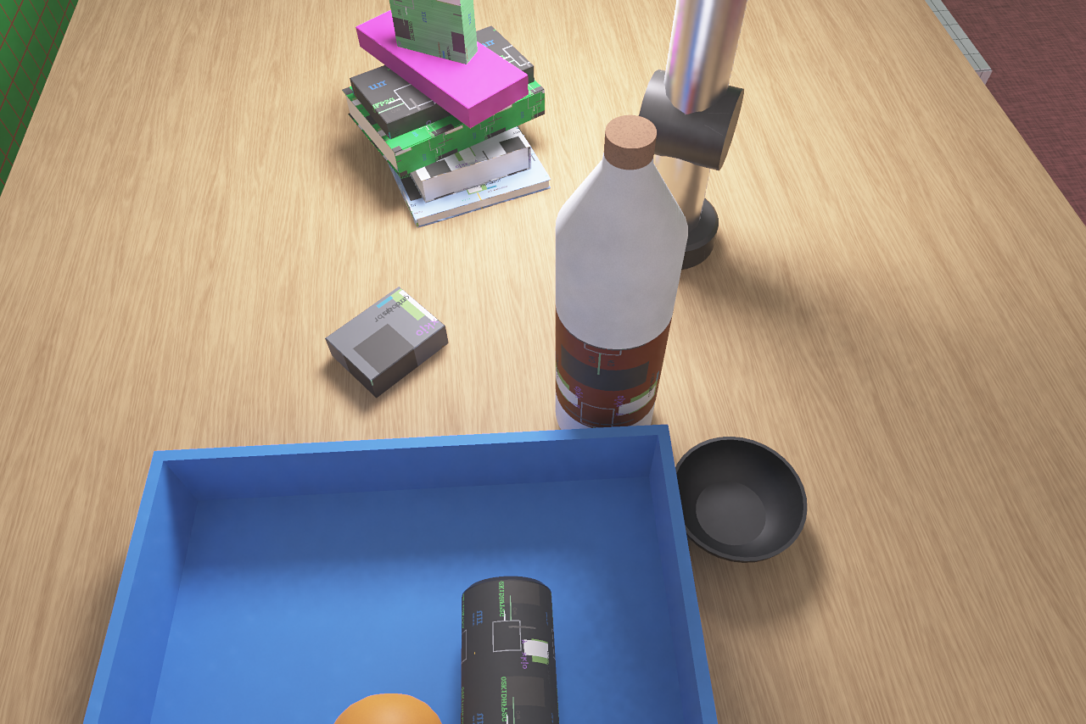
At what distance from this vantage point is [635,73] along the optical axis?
0.998 meters

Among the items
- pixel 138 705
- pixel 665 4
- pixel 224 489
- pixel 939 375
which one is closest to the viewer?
pixel 138 705

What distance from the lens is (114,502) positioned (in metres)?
0.667

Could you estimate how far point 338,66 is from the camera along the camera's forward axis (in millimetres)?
1015

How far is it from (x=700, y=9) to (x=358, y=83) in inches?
15.29

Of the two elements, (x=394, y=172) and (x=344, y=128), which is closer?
(x=394, y=172)

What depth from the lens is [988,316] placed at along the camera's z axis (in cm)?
76.9

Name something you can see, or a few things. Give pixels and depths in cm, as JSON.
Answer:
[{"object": "box", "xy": [446, 77], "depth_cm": 79.5}, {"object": "bottle", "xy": [616, 283], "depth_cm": 50.3}]

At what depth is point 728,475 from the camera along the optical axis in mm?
667

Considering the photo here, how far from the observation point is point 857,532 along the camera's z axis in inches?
25.33

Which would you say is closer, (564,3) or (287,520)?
(287,520)

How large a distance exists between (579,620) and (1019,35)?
8.739 ft

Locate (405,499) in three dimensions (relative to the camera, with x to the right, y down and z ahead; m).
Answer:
(-0.116, 0.116, 0.662)

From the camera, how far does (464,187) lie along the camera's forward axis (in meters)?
0.860

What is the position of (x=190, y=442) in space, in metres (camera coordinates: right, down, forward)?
(-0.313, 0.072, 0.700)

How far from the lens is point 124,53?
1036 mm

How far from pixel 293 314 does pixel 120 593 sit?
1.039 ft

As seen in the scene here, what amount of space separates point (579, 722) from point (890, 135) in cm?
74.3
